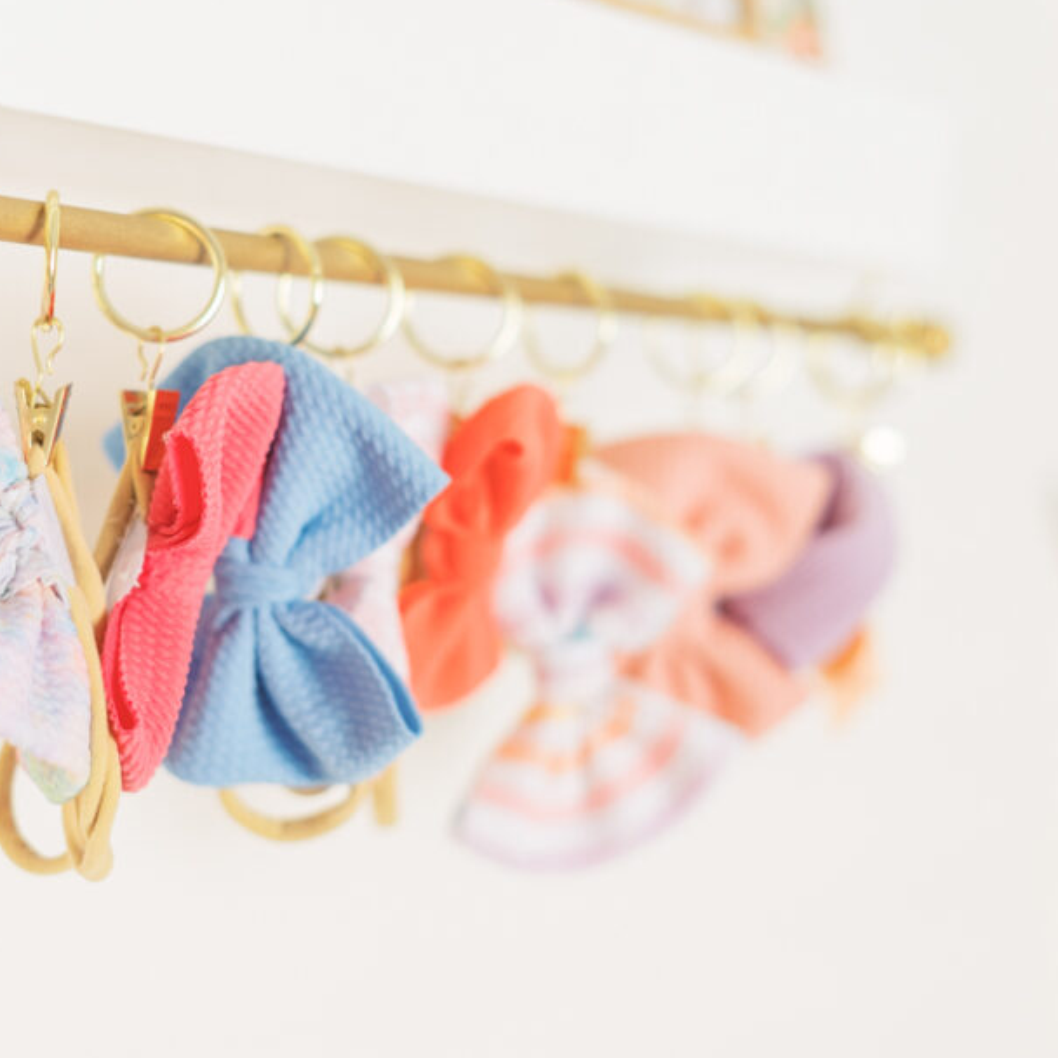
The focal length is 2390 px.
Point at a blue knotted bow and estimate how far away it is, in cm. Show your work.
Location: (272, 575)
Opposite edges: (279, 782), (322, 364)
Apparent size = sqrt((322 - 279)**2 + (782 - 364)**2) = 420 px
Real size ~ 11.8 cm
Distance from the camera = focal length * real size / apparent size = 2390 * 11.8 / 420 = 67.1 cm
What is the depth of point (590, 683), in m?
0.81
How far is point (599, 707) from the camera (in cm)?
83.0
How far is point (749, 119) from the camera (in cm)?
82.4
